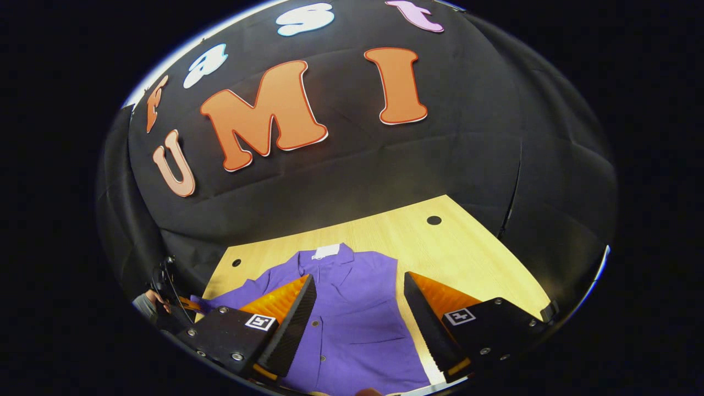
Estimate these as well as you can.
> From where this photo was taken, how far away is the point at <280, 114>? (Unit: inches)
15.1
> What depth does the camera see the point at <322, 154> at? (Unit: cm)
49.7
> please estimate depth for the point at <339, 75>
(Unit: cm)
33.8
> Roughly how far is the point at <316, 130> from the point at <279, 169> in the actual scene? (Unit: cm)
17.7
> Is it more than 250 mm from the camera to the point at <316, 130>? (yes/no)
yes
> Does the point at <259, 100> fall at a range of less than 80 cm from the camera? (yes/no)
yes
